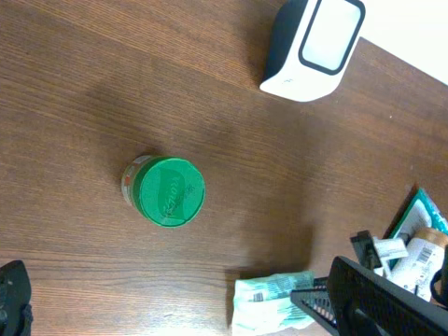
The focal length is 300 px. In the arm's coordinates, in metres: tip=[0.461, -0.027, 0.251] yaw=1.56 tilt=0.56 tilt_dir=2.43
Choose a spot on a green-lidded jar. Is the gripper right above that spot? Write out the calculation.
Green-lidded jar: pixel (162, 178)
Going straight down, the gripper lands at: (92, 191)
Error right in the picture ≈ 0.053 m
Error up in the picture ≈ 0.019 m
Picture right, in the arm's axes = (cos(yaw), sin(yaw)) = (cos(1.56), sin(1.56)) = (0.011, 1.000)
Picture up, in the arm's axes = (-sin(yaw), cos(yaw)) = (-1.000, 0.011)
Move = error right · picture right + error up · picture up = 0.053 · (0.011, 1.000) + 0.019 · (-1.000, 0.011) = (-0.018, 0.053) m
Target = tip + move = (0.461, -0.027) + (-0.018, 0.053) = (0.443, 0.026) m
Length of the move = √((-0.018)² + 0.053²) = 0.056 m
Lined up (within 0.02 m)? 0.056 ≥ 0.02, so no
